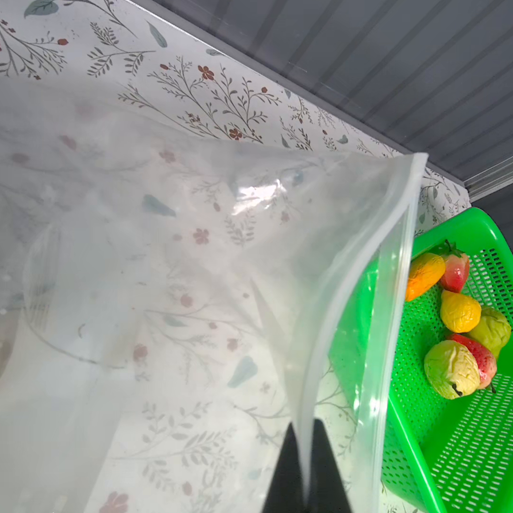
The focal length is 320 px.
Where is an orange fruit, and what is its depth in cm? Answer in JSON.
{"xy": [422, 275], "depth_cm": 44.0}
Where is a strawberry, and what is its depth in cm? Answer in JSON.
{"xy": [456, 271], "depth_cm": 49.9}
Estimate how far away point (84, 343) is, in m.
0.229
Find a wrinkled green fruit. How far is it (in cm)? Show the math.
Position in the image: (492, 329)
Endpoints: (481, 343), (502, 313)
Apparent span = √((502 − 481)² + (343 − 313)²) = 37 px
True span ≈ 5.5 cm
Distance from the camera = focal length × true span ÷ apparent span = 320 × 5.5 ÷ 37 = 47.6 cm
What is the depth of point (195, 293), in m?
0.286
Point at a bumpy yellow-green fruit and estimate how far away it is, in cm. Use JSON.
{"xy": [450, 370], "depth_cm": 38.7}
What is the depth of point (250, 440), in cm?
27.9
